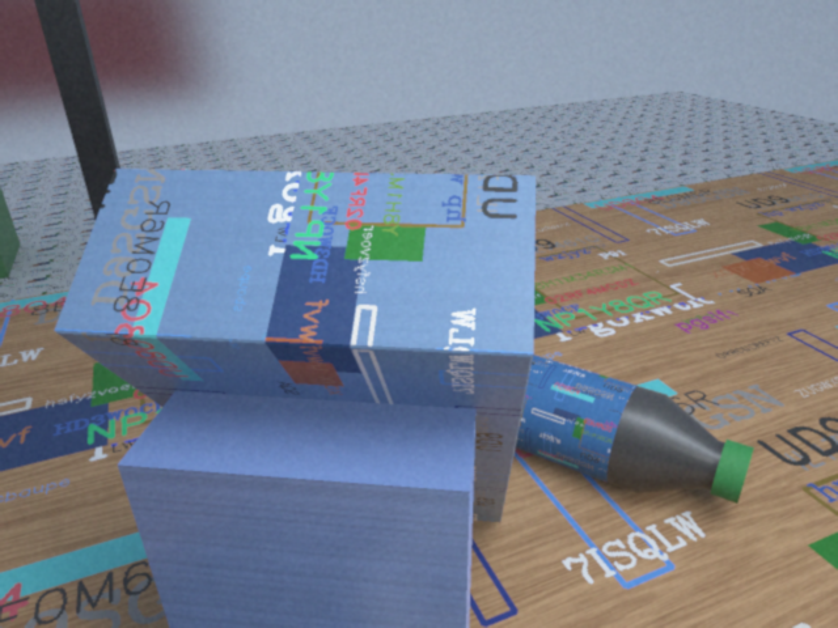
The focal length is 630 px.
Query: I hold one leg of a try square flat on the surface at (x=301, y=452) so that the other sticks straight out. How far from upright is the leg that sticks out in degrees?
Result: 0
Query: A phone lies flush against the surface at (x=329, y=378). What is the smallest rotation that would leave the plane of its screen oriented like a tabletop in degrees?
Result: 55
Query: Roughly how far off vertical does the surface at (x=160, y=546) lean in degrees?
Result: 0
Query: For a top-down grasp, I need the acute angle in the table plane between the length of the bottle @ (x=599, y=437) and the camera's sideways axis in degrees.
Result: 33
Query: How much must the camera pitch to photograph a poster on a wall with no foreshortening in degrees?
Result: 29
